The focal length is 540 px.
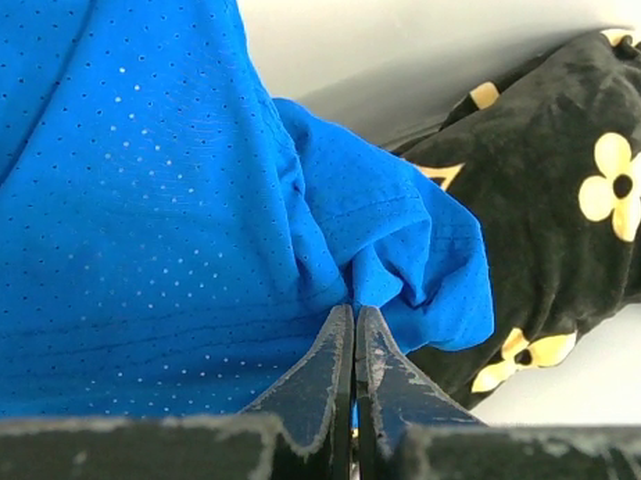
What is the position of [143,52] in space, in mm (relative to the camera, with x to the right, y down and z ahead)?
(-47, -51, 150)

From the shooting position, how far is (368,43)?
66.0 centimetres

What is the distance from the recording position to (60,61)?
0.150 metres

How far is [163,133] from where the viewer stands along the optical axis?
0.493ft

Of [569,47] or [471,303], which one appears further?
[569,47]

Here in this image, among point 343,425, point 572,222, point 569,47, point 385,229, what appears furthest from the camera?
point 569,47

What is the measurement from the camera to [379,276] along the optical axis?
0.545ft

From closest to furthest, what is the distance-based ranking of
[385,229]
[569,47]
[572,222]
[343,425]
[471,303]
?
1. [343,425]
2. [385,229]
3. [471,303]
4. [572,222]
5. [569,47]

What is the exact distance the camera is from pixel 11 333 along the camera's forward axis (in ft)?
0.479

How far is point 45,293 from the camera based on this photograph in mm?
147

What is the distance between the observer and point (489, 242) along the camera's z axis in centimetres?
59.6

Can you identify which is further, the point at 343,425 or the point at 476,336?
the point at 476,336

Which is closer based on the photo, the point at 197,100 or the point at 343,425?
the point at 343,425

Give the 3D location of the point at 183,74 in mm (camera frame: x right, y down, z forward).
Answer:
(-37, -46, 153)

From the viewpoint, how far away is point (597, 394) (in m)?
0.666

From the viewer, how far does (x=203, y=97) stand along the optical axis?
15.3 centimetres

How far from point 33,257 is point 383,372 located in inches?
3.98

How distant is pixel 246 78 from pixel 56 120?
1.99 inches

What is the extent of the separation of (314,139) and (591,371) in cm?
64.5

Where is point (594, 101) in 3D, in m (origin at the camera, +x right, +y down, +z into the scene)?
(0.310, -0.157, 0.590)

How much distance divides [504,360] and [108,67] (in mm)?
645

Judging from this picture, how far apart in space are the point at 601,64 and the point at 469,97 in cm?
18.3
